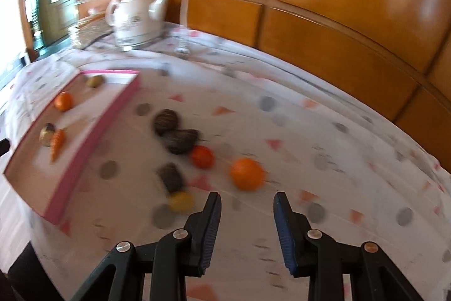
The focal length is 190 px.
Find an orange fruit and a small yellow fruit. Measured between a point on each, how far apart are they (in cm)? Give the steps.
Orange fruit: pixel (246, 172), depth ≈ 22.1 cm
Small yellow fruit: pixel (182, 202), depth ≈ 19.4 cm
Gap across the image ≈ 7.6 cm
Depth gap = 22.1 - 19.4 = 2.7 cm
Straight-line distance = √(gap across the image² + depth gap²) = √(7.6² + 2.7²) = 8.1 cm
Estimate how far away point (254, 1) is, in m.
0.36
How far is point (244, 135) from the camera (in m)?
0.30
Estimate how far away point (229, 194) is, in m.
0.23
